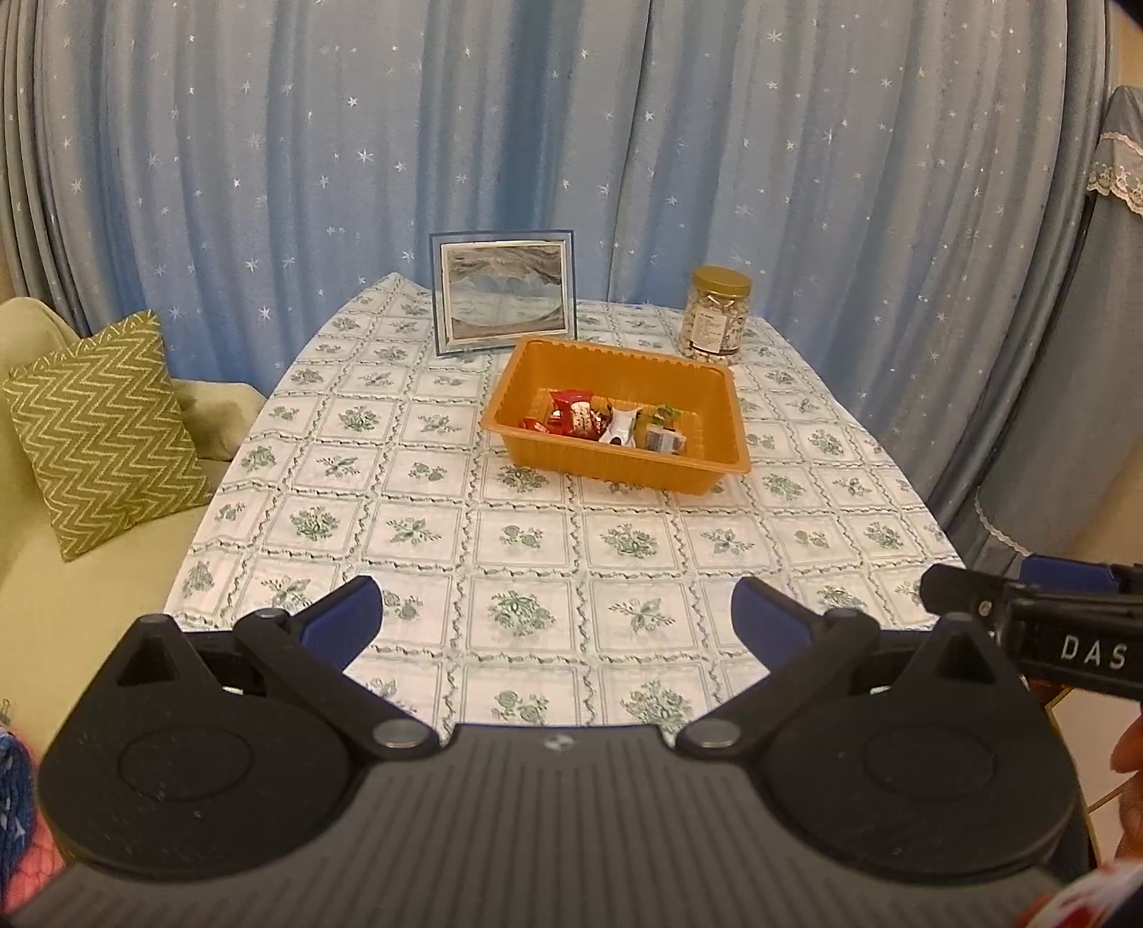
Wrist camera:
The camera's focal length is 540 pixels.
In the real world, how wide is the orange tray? Approx. 27.2 centimetres.
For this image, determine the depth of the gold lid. Approx. 75.1 centimetres.
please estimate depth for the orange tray Approx. 67.9 centimetres.
